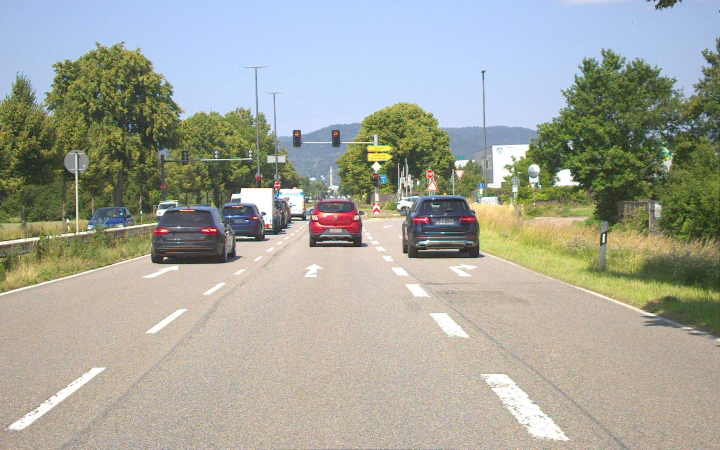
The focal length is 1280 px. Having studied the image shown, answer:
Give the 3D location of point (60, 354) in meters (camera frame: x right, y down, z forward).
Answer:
(-2.92, 1.31, 12.63)

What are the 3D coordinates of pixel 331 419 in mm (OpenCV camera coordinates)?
(-178, 1359, 8847)

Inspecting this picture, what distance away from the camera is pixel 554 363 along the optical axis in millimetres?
11937

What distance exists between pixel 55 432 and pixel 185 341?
549 centimetres

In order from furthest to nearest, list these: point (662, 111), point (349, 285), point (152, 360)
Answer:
point (662, 111), point (349, 285), point (152, 360)

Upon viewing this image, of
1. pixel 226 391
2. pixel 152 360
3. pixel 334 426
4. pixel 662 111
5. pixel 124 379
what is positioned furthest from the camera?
pixel 662 111

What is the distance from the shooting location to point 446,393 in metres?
10.2

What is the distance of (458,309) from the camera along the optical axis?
1780 cm

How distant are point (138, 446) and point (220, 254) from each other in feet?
75.7

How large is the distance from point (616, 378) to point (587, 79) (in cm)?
5636

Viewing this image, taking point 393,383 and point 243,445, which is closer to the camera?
point 243,445

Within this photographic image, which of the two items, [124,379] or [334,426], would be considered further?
[124,379]

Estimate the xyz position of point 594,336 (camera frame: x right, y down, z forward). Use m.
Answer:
(2.64, 1.28, 14.29)

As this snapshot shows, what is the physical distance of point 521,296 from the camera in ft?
64.9

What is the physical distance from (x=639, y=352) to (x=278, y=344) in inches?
144

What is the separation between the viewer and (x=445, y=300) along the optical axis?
762 inches

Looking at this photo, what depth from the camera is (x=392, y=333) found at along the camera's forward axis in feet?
47.5

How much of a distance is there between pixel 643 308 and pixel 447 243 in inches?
574

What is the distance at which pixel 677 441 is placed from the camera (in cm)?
818

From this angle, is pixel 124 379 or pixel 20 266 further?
pixel 20 266

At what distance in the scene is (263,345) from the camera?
13.3 m

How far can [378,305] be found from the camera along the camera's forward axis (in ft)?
60.0

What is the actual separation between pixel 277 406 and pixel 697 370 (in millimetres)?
4157
